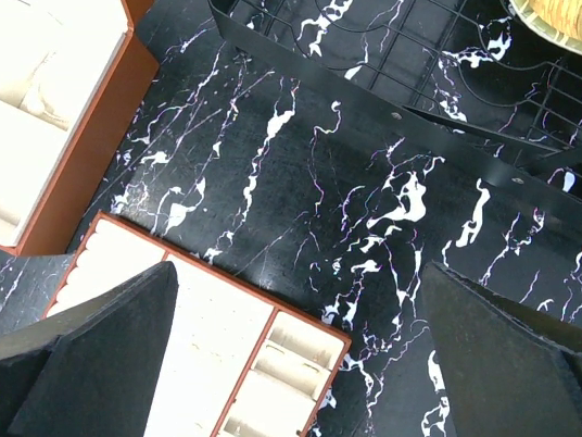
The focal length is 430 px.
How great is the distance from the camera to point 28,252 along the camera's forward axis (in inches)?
11.66

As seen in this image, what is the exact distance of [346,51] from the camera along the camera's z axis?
349mm

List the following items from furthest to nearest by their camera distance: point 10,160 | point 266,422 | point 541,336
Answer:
point 10,160 > point 266,422 > point 541,336

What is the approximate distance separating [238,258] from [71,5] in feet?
0.70

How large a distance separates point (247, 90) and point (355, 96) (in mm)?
97

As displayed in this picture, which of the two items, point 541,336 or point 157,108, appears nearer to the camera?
point 541,336

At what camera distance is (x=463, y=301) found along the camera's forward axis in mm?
110

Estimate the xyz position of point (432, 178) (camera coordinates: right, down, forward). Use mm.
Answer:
(115, -32, 342)

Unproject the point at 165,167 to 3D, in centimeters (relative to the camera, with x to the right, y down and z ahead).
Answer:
(-10.1, -4.1, 34.6)

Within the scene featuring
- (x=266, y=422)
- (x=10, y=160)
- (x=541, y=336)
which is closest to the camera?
(x=541, y=336)

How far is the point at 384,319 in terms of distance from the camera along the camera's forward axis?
0.34 metres

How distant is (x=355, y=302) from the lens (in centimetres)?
33.7

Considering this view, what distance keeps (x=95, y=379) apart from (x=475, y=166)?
29.2 centimetres

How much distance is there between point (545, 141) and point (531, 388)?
1.071ft

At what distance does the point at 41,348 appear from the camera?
3.06 inches

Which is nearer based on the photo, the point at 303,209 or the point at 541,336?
the point at 541,336

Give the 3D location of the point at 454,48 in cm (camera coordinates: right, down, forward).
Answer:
(13.7, -14.2, 34.8)

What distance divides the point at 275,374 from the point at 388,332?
3.71 inches

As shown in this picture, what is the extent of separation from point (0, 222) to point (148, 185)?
4.40 inches

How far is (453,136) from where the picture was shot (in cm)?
27.5

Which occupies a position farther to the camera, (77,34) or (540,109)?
(77,34)

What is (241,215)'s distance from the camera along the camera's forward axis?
34.3 centimetres

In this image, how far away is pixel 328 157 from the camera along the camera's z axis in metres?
0.34
